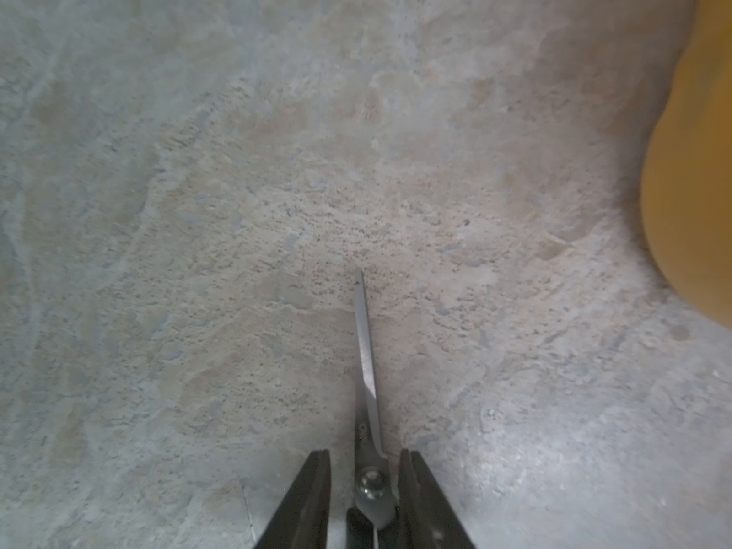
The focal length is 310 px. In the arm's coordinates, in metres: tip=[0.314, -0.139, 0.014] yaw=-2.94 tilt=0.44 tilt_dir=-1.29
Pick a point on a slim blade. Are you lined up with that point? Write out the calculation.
Slim blade: pixel (364, 361)
Going straight down, the gripper lands at: (371, 454)
Gap right in the image ≈ -0.002 m
Gap up in the image ≈ 0.027 m
Image right, in the arm's axes = (cos(yaw), sin(yaw)) = (cos(-2.94), sin(-2.94)) = (-0.980, -0.200)
Image up, in the arm's axes = (-sin(yaw), cos(yaw)) = (0.200, -0.980)
Move = gap right × image right + gap up × image up = -0.002 × (-0.980, -0.200) + 0.027 × (0.200, -0.980) = (0.007, -0.026) m
Target = tip + move = (0.314, -0.139) + (0.007, -0.026) = (0.321, -0.165) m
Distance to move = √(0.007² + (-0.026)²) = 0.027 m
Lined up (within 0.02 m)? 0.027 ≥ 0.02, so no
